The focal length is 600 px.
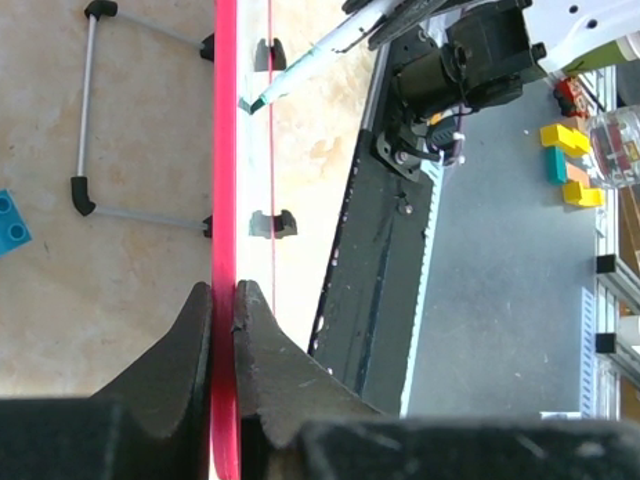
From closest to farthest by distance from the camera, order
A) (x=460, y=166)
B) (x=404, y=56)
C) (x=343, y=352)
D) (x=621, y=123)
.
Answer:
(x=343, y=352) → (x=404, y=56) → (x=460, y=166) → (x=621, y=123)

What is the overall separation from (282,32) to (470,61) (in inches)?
6.85

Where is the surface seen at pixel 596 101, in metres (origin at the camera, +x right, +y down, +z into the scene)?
(0.458, -0.234, 1.072)

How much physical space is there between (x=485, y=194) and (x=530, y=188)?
0.121 m

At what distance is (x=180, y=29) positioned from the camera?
17.84 inches

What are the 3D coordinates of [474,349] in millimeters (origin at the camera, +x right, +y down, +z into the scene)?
(160, 115, 670)

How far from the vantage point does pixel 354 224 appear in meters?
0.566

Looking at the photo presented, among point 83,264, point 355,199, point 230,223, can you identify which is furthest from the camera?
point 355,199

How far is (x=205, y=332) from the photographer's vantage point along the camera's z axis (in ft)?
0.350

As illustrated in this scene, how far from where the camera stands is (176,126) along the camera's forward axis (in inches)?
17.11

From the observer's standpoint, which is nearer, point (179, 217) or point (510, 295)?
point (179, 217)

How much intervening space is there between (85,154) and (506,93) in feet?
1.257

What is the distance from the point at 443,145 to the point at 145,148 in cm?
39.0

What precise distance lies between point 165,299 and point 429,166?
37.3cm

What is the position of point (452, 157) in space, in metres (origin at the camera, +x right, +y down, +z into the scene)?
(0.147, -0.095, 0.706)

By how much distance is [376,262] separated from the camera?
0.577m

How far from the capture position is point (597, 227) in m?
0.985

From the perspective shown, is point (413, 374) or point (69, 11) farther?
point (413, 374)

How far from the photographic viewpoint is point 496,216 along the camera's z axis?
30.13 inches

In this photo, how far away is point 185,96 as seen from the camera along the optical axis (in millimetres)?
446

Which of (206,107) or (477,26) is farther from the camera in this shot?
(477,26)

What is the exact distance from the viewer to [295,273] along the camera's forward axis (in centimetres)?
50.2

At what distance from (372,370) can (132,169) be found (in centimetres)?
27.8
